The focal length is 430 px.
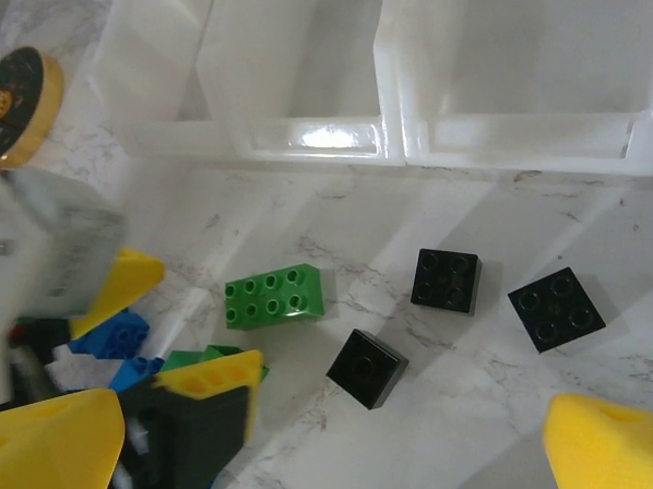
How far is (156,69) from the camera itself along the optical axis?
362mm

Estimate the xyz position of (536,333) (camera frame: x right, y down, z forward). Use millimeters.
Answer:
(100, 42, 201)

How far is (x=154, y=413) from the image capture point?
0.155 meters

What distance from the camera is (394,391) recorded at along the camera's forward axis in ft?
0.803

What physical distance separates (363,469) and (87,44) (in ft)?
1.712

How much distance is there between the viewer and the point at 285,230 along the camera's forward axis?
1.002 ft

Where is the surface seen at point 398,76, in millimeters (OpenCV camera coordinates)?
(36, -84, 215)

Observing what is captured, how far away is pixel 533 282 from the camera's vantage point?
0.209m

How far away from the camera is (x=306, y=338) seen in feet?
0.910

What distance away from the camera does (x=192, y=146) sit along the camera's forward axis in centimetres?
31.7

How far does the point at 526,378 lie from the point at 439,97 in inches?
6.69

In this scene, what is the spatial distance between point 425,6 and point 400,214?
115 mm

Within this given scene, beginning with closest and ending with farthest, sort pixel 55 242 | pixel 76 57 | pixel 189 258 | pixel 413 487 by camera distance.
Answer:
pixel 55 242
pixel 413 487
pixel 189 258
pixel 76 57

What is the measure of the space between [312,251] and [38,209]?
0.579ft

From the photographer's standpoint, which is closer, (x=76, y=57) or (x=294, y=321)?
(x=294, y=321)

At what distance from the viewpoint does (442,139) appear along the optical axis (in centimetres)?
22.7

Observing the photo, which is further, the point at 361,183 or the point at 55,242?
the point at 361,183

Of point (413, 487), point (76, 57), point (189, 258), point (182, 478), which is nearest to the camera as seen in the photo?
point (182, 478)

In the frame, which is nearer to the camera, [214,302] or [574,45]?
[574,45]

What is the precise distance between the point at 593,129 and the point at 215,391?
202 mm

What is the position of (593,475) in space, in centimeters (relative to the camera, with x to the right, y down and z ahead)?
(4.9, 4.2, 7.7)

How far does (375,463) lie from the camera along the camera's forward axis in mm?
239

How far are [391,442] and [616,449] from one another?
185 millimetres
